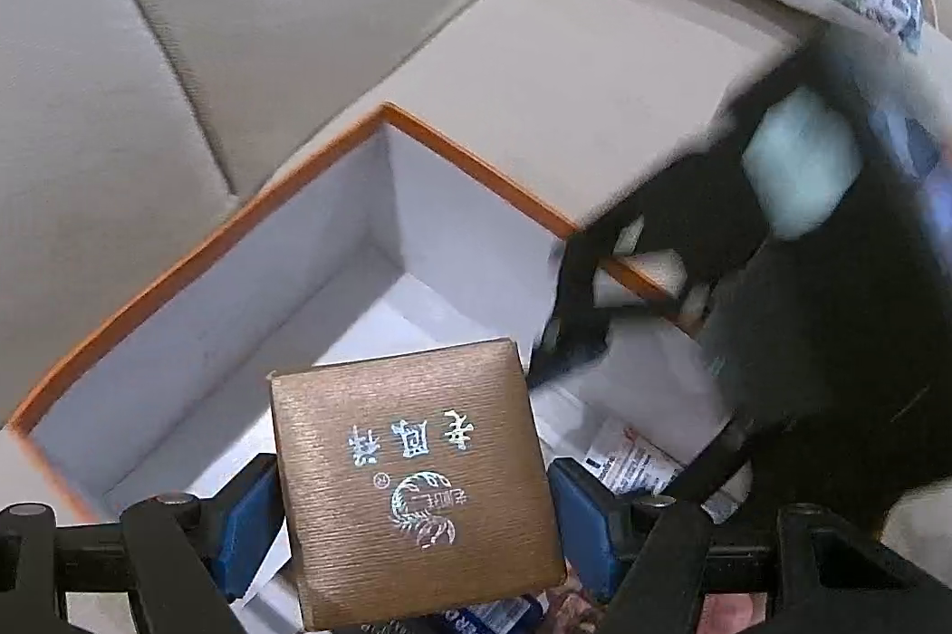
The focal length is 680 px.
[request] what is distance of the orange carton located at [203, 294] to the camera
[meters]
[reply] 0.265 meters
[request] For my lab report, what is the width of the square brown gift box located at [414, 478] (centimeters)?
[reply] 5.3 centimeters
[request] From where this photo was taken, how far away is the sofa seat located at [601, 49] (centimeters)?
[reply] 47.6 centimeters
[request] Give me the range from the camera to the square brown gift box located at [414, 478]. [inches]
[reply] 5.2 inches
